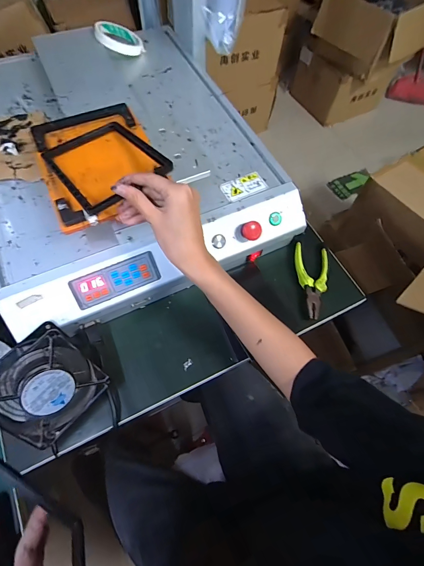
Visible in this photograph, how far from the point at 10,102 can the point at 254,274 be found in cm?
53.9

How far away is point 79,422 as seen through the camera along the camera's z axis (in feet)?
1.418

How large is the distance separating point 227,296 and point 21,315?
266 mm

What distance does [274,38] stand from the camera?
138.4 centimetres

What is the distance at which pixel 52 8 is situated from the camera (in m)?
1.538

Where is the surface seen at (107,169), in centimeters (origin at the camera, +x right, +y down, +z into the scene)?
(-14.4, -15.6, 41.7)

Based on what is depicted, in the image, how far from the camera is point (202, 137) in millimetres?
528

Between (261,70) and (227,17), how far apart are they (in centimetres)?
112.3

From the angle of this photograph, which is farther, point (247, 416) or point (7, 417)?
point (247, 416)

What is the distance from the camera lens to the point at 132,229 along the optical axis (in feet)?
1.386

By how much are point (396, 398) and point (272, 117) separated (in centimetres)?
170.6

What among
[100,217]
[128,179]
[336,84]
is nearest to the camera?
[128,179]

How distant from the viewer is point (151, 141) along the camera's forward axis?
45.5 cm

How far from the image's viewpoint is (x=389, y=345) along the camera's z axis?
3.159 ft

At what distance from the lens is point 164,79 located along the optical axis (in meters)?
0.595

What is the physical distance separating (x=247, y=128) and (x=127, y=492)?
68.9 cm

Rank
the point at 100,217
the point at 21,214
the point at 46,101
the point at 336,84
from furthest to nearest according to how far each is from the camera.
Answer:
1. the point at 336,84
2. the point at 46,101
3. the point at 21,214
4. the point at 100,217

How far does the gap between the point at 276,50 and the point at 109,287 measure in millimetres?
1562

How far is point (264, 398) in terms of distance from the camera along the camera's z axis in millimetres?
595

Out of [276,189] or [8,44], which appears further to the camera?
[8,44]

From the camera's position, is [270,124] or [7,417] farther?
[270,124]

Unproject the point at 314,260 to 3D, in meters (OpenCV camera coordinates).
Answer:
(0.186, -0.041, 0.551)

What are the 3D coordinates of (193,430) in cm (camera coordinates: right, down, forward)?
(-6.9, 55.4, 113.8)
